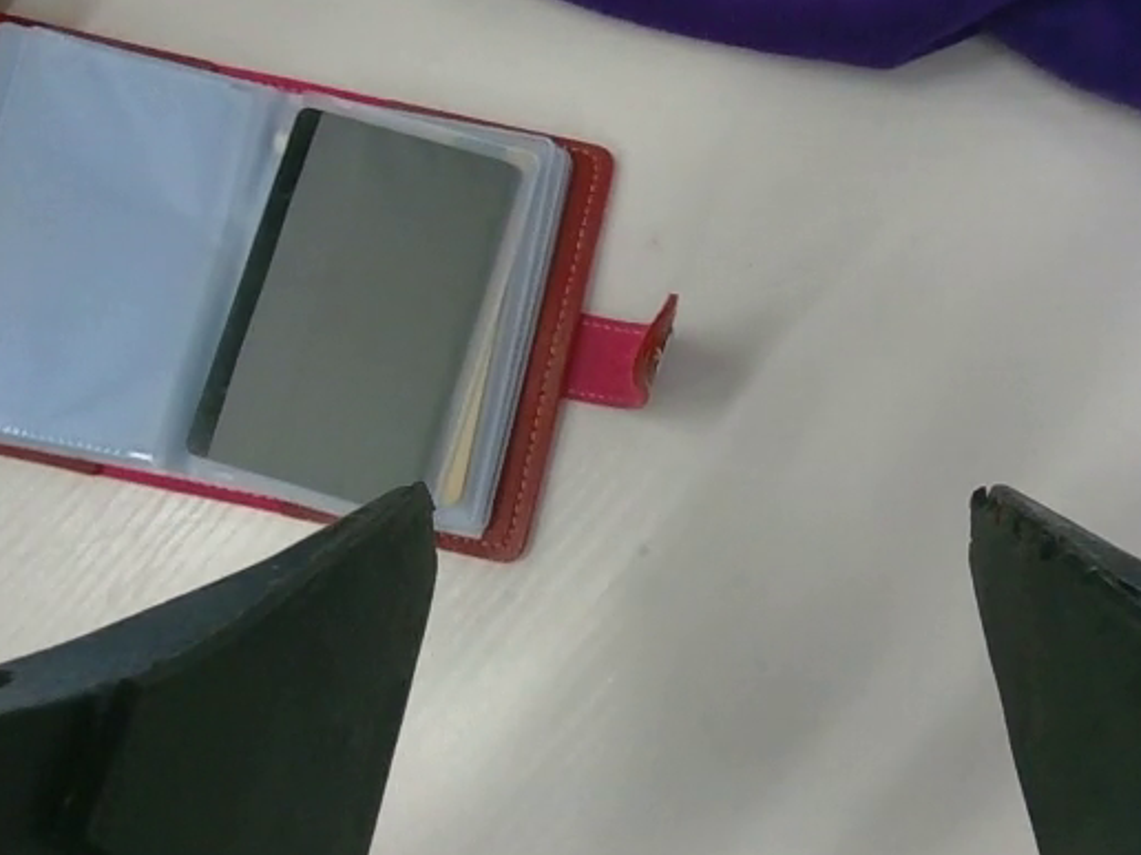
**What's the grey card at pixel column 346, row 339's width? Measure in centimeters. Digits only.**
5.6

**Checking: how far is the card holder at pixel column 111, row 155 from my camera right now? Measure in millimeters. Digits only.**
231

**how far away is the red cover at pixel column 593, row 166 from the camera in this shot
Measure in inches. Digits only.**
9.3

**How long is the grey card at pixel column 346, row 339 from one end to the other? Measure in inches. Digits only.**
3.4

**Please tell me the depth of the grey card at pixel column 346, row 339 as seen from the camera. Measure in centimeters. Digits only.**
22.6

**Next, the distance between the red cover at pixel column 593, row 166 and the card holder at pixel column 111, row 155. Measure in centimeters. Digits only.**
11.7

